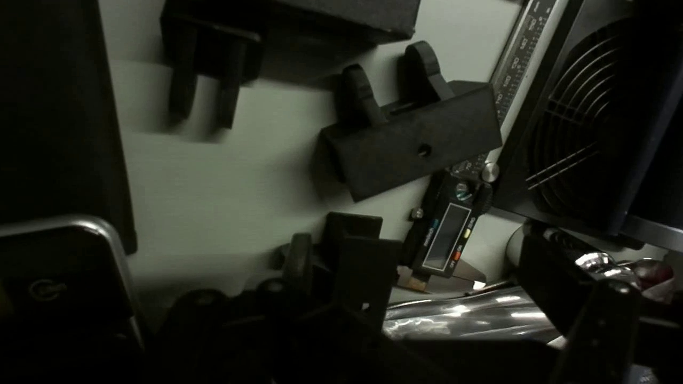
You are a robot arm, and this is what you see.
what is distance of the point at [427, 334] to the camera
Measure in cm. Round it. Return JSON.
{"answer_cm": 23}
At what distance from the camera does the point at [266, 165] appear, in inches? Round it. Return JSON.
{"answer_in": 8}
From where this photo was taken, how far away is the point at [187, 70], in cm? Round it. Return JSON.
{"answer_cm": 16}
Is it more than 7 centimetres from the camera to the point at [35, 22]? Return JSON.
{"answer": true}
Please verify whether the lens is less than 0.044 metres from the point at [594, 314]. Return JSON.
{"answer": false}
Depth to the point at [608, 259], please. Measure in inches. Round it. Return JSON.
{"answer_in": 8}
